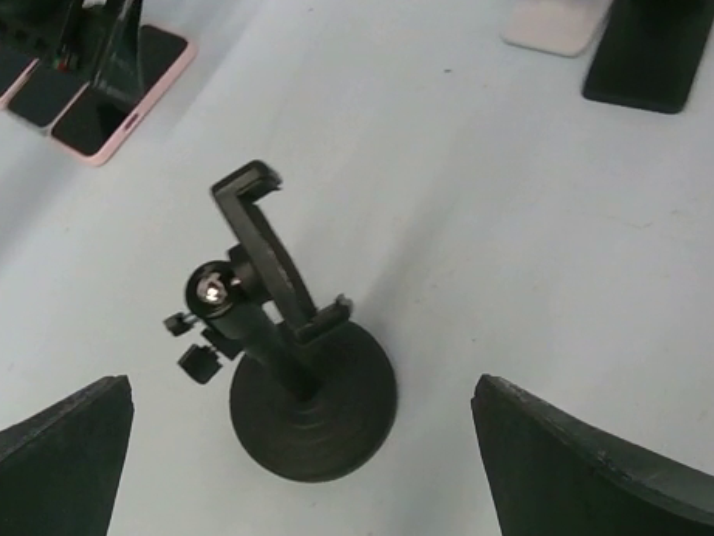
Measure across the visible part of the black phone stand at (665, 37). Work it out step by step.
Actual size ≈ 6.7 cm
Edge pixels: (608, 23), (705, 47)
Apparent size = sqrt((705 - 608)^2 + (47 - 23)^2) = 100 px
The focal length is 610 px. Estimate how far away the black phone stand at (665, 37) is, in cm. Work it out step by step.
Distance from the camera = focal length * actual size / apparent size = 610 * 6.7 / 100 = 40.9 cm
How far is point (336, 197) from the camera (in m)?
0.463
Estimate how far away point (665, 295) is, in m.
0.375
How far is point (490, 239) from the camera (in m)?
0.419
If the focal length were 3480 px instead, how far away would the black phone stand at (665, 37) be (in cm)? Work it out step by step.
Distance from the camera = focal length * actual size / apparent size = 3480 * 6.7 / 100 = 233.2 cm
